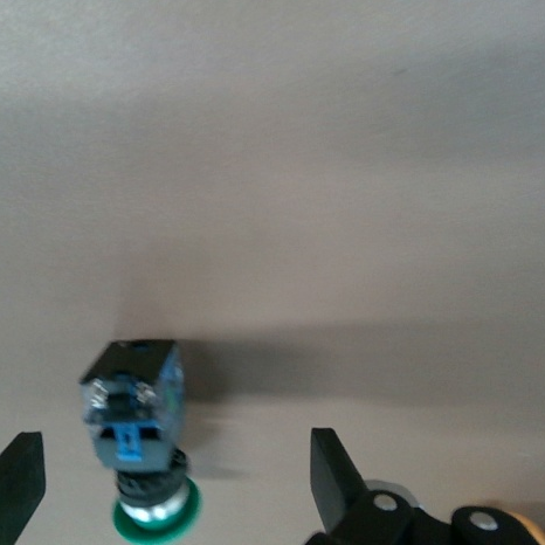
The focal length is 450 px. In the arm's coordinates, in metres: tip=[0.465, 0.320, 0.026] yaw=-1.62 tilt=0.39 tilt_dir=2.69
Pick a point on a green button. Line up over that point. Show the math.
Green button: pixel (136, 435)
Going straight down, the gripper lands at: (181, 436)
Gap right in the image ≈ -0.013 m
Gap up in the image ≈ 0.009 m
Image right, in the arm's axes = (cos(yaw), sin(yaw)) = (cos(-1.62), sin(-1.62)) = (-0.049, -0.999)
Image up, in the arm's axes = (-sin(yaw), cos(yaw)) = (0.999, -0.049)
Move = gap right × image right + gap up × image up = -0.013 × (-0.049, -0.999) + 0.009 × (0.999, -0.049) = (0.010, 0.013) m
Target = tip + move = (0.465, 0.320) + (0.010, 0.013) = (0.475, 0.333) m
Length of the move = √(0.010² + 0.013²) = 0.016 m
Lined up before the move (within 0.02 m)? 0.016 < 0.02, so yes
